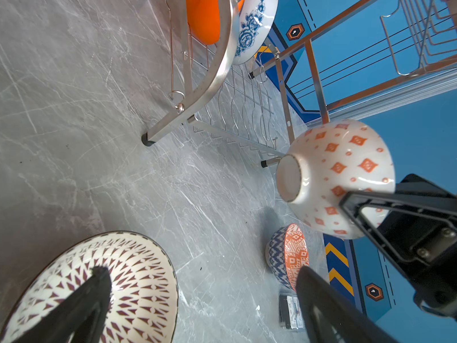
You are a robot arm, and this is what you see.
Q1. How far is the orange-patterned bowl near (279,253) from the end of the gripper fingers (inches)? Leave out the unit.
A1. 11.8

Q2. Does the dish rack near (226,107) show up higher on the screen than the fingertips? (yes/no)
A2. Yes

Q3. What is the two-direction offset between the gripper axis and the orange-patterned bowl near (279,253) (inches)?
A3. 5.4 to the right and 7.7 down

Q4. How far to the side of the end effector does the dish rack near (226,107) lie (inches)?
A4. 1.9 to the right

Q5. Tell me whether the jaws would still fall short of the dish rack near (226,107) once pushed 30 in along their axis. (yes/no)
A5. No

